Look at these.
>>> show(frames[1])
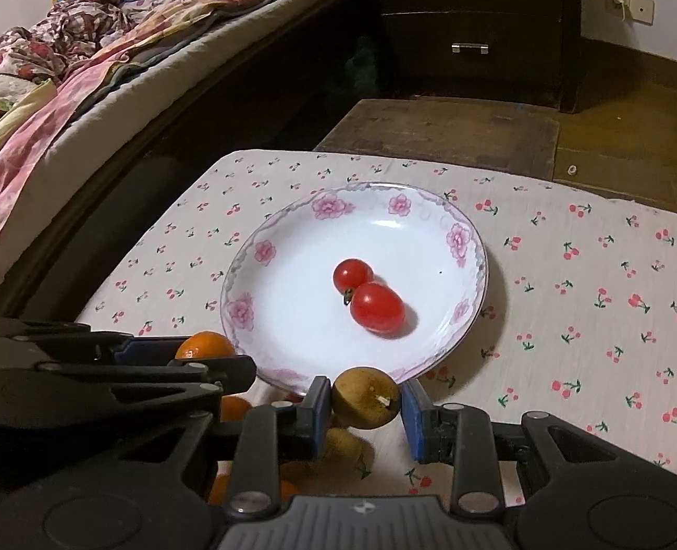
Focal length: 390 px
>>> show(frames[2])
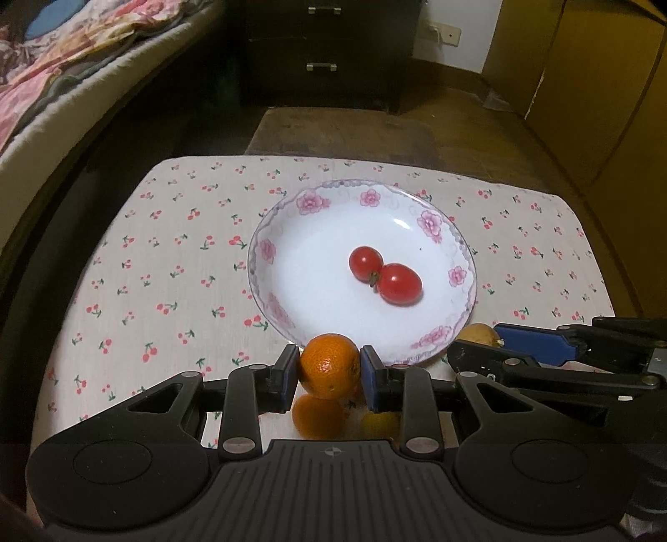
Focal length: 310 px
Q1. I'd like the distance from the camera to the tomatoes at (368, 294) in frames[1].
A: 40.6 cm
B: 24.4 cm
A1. B

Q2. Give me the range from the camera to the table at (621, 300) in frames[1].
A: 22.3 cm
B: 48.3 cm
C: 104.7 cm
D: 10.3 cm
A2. A

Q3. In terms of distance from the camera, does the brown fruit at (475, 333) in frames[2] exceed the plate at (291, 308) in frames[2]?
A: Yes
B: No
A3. B

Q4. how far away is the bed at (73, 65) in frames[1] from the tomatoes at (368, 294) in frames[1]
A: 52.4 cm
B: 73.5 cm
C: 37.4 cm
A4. B

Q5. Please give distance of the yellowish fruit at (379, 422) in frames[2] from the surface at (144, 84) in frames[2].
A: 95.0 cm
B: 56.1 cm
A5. B

